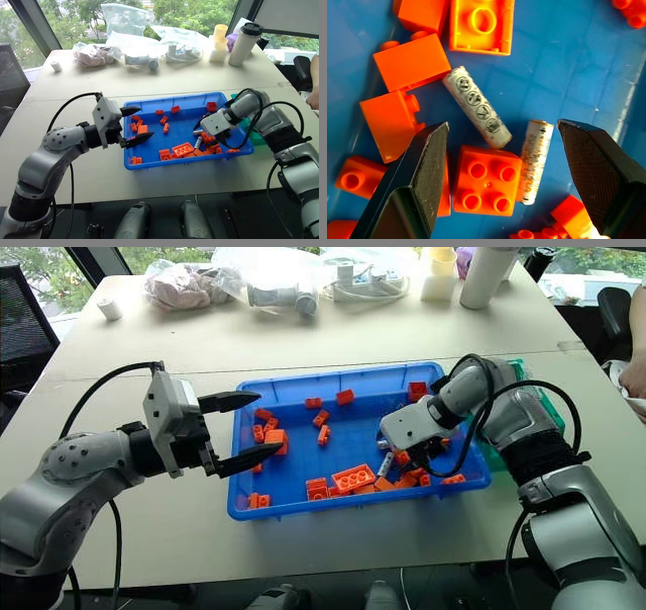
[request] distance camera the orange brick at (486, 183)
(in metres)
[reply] 0.101 m
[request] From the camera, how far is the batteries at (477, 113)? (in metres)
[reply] 0.104 m
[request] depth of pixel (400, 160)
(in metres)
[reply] 0.067 m
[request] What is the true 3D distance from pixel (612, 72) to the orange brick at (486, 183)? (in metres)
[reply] 0.116 m
